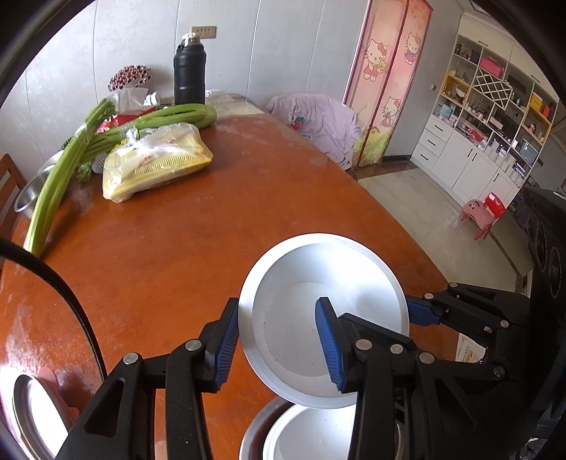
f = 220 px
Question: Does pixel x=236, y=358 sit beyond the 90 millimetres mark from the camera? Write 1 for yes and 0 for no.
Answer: 1

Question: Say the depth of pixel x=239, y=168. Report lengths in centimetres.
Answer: ~39.6 centimetres.

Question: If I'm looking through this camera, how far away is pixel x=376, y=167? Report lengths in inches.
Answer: ~84.3 inches.

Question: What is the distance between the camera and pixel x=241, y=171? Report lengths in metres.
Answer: ~0.392 metres.

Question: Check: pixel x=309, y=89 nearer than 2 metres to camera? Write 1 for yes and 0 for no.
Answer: 1

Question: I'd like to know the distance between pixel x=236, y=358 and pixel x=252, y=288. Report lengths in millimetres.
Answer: ~121 millimetres.

